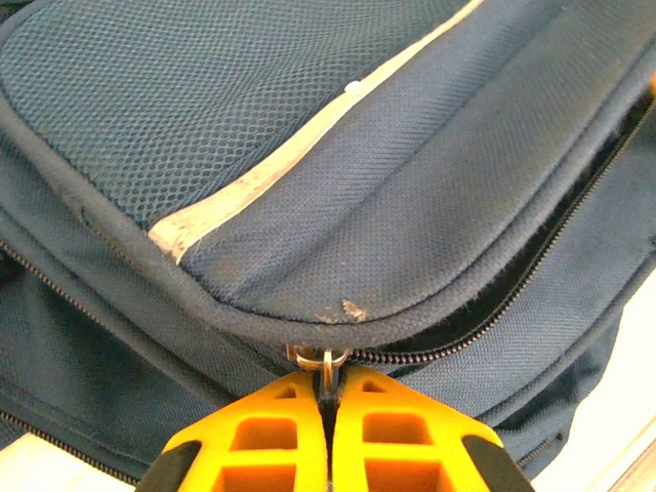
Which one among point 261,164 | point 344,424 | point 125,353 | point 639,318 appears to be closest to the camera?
point 344,424

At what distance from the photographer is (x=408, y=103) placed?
0.096 m

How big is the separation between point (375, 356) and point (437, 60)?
0.246 feet

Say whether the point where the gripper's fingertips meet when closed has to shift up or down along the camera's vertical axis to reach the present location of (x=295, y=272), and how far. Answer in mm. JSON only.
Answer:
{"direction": "up", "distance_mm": 29}

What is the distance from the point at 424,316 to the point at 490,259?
0.061 feet

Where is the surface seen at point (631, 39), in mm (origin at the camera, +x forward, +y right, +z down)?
(95, 74, -49)

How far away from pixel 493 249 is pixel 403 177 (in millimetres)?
26

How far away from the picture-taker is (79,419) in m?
0.133

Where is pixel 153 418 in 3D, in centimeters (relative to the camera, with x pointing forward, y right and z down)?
(13.7, -5.9, 6.1)

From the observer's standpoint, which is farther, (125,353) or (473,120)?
(125,353)

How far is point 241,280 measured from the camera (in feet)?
0.248

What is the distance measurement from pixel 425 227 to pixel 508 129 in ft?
0.115

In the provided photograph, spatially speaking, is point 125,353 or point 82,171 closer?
point 82,171

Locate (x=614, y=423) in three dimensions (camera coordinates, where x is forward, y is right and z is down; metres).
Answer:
(0.293, 0.216, 0.134)

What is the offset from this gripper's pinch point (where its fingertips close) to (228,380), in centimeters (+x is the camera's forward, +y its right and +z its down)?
(1.9, -2.8, 0.5)

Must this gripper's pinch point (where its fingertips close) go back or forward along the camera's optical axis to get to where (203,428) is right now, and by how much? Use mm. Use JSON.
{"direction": "back", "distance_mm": 27}

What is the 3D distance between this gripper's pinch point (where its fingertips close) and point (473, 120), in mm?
75

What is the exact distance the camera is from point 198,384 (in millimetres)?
113

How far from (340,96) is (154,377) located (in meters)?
0.113

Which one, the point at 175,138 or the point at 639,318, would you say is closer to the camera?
the point at 175,138

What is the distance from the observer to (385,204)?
0.088 metres

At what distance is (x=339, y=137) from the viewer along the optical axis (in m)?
0.090

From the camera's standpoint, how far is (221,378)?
113mm

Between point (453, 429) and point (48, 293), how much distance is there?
13.8 centimetres

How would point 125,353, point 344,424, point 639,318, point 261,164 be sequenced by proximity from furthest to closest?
point 639,318 > point 125,353 > point 261,164 > point 344,424

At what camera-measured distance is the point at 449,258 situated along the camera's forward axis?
7.9 cm

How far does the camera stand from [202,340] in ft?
0.357
